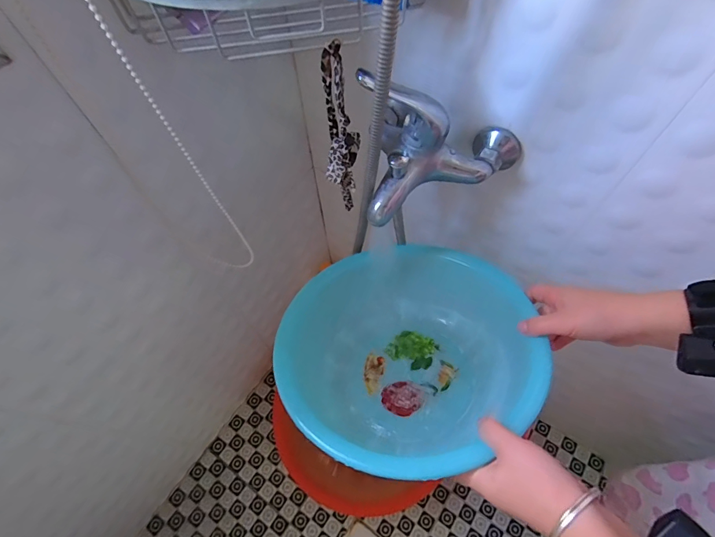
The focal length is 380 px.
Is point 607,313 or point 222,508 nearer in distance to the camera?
point 607,313

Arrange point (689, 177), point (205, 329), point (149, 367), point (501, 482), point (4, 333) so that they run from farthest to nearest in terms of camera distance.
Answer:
point (205, 329) > point (149, 367) > point (4, 333) > point (689, 177) > point (501, 482)

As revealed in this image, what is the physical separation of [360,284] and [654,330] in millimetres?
346

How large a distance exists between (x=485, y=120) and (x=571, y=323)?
248 mm

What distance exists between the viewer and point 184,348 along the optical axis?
70.2 centimetres

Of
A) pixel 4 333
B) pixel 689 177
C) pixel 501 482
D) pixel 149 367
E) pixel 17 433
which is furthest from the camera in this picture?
pixel 149 367

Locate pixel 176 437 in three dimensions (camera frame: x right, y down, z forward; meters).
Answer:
(-0.387, 0.362, 0.813)

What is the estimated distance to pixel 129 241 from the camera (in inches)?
18.97

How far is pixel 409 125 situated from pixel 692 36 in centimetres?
23.6

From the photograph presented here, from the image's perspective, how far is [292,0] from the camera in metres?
0.296

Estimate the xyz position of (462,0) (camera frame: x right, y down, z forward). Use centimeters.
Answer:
(10.1, -25.8, 36.6)

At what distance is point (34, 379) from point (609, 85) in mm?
714

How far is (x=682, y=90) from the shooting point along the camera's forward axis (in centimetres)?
31.6

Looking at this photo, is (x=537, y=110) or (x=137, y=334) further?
(x=137, y=334)

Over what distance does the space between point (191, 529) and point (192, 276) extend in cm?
68.7

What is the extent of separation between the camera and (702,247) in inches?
15.83

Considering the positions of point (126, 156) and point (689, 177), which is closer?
point (689, 177)

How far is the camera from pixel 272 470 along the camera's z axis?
947 mm

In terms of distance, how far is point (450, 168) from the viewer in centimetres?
44.7

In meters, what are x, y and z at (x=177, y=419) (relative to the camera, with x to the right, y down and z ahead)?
(-0.372, 0.312, 0.784)

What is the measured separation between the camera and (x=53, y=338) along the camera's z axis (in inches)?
18.51

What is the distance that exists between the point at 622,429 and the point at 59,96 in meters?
1.031

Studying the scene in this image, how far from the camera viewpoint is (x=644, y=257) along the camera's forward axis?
1.484ft
